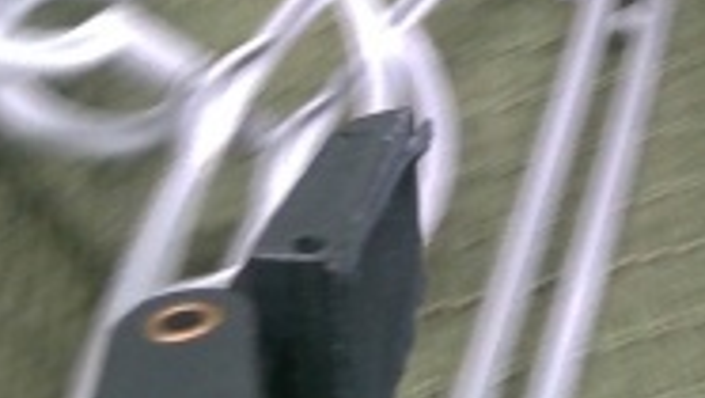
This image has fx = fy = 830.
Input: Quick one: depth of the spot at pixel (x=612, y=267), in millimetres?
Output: about 262 millimetres
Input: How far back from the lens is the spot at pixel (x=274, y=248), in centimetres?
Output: about 7.5 centimetres
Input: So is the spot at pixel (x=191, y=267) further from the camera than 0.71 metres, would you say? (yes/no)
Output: no
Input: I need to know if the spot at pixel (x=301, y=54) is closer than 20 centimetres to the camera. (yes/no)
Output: no
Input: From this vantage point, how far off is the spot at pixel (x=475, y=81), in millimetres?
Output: about 309 millimetres
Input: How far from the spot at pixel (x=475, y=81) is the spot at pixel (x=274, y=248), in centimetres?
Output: about 24.5 centimetres
